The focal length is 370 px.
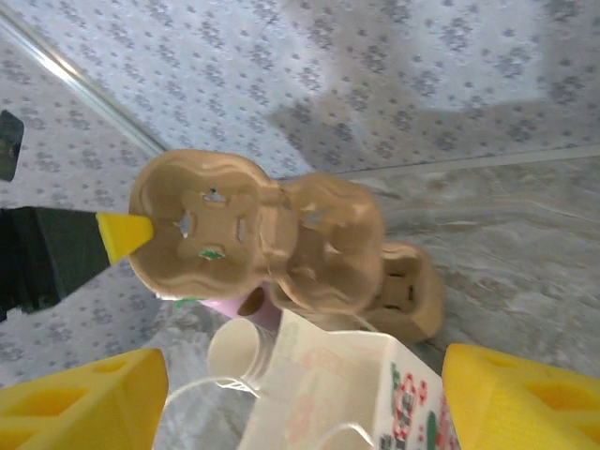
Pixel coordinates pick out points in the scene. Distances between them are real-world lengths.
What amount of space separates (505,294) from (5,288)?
537 millimetres

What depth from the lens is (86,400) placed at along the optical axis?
2.58 inches

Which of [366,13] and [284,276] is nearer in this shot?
[284,276]

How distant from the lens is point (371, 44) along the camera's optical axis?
0.523m

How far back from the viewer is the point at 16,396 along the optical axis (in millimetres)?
68

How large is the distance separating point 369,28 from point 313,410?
18.88 inches

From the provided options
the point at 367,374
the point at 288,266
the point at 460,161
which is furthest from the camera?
the point at 460,161

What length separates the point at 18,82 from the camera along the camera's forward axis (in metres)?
0.697

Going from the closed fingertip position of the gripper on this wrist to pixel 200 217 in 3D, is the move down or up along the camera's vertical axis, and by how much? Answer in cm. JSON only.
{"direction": "up", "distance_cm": 4.2}

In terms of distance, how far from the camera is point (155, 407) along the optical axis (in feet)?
0.291

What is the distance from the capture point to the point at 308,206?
0.289 m

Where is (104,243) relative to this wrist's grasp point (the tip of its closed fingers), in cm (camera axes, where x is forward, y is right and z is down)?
(13.7, -12.5, -2.4)

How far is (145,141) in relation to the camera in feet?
2.932

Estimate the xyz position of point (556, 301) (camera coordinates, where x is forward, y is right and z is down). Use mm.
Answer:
(461, 324, 97)

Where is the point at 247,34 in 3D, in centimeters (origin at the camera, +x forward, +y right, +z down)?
(56.8, -8.3, -29.9)

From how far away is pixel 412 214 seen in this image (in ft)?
2.108

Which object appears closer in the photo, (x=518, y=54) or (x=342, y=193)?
(x=342, y=193)

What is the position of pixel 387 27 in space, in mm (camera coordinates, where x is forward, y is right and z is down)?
(494, 117, -269)

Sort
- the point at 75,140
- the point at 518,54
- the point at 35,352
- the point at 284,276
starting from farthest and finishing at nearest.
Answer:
the point at 75,140 → the point at 35,352 → the point at 518,54 → the point at 284,276

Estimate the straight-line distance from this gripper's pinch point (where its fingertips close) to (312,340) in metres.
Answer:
0.238

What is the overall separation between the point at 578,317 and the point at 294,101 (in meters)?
0.535

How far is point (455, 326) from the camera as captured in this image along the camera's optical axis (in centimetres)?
50.9

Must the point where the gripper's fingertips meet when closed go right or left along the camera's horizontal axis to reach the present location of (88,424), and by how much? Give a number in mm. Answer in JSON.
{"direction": "left", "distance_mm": 38}

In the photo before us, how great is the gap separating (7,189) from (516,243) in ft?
2.891

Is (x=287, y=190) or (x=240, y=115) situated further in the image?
(x=240, y=115)

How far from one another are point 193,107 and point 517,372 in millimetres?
793

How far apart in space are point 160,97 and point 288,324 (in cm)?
63.3
